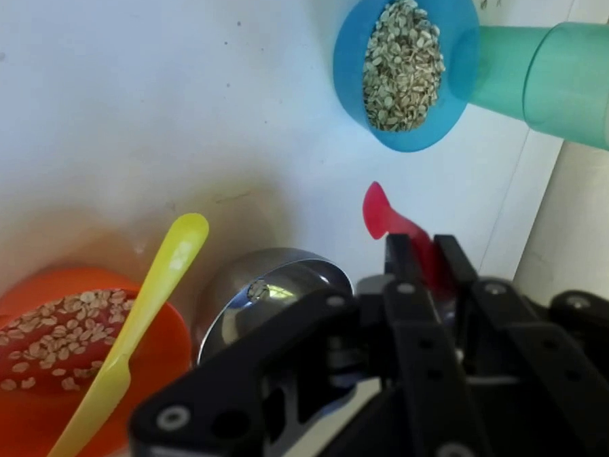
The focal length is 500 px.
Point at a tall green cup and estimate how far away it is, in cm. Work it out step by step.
Location: (570, 75)
Endpoints: (548, 133), (576, 23)
Span in the image = sqrt((576 - 548)**2 + (133 - 23)**2) = 114 px
True span ~ 7.7 cm
Distance = focal length * true span / span in the image = 500 * 7.7 / 114 = 33.8 cm
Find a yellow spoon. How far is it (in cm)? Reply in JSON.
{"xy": [190, 228], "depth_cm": 25.7}
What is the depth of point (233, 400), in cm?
8.8
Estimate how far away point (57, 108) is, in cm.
25.6
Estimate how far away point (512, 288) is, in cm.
12.9
